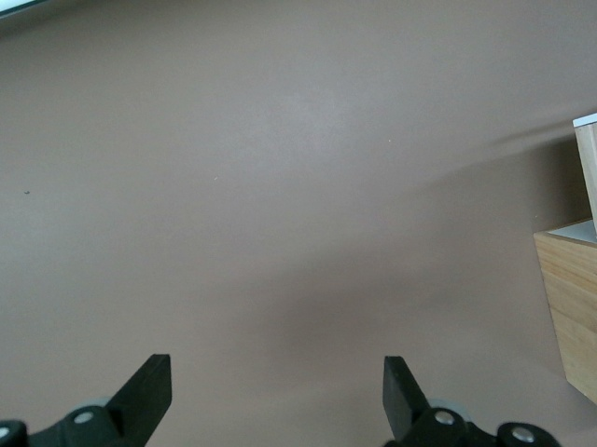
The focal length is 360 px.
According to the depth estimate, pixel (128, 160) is 57.4 centimeters from the camera.
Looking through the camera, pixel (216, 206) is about 57.7 centimeters away.
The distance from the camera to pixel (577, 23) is 51.4 centimeters.
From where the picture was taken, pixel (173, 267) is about 59.5 centimeters away.
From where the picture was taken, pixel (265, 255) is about 58.4 centimeters away.
